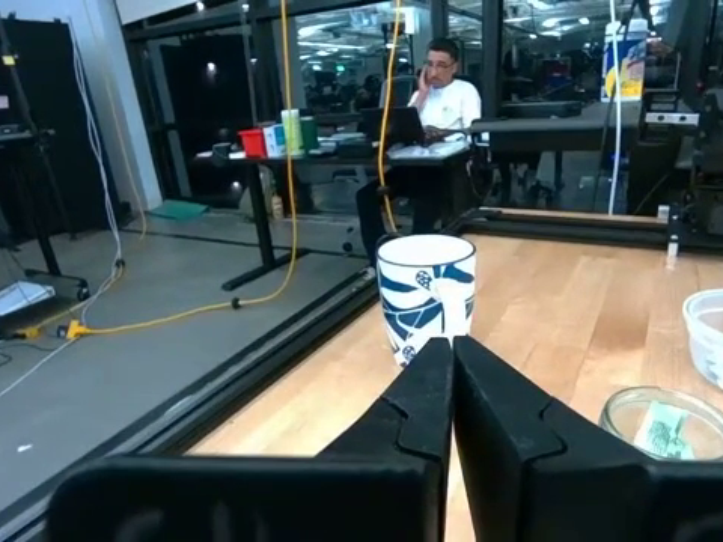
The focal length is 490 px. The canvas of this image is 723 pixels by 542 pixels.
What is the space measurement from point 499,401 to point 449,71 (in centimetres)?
241.3

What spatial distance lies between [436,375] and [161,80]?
4.830m

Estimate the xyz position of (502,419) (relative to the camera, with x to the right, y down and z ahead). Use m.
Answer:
(0.020, 0.021, 0.068)

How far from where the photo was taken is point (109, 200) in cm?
428.6

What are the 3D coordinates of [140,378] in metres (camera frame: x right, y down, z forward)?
(-0.912, 0.448, 2.085)

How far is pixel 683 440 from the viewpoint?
266 mm

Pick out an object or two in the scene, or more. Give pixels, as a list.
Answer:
- narrow clear glass [671,426]

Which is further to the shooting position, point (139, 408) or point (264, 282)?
point (264, 282)

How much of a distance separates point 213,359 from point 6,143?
265.8 cm

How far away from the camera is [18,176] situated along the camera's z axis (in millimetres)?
3675

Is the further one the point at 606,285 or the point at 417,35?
the point at 417,35

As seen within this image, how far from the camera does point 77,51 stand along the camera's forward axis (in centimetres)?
406.2

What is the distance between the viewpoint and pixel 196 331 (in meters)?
2.437

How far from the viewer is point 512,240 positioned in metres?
0.739

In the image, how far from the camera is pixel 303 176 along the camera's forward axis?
376.5 cm

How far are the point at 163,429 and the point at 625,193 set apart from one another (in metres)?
0.970

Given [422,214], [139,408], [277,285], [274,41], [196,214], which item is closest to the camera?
[139,408]

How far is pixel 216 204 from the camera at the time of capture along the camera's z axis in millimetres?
4708
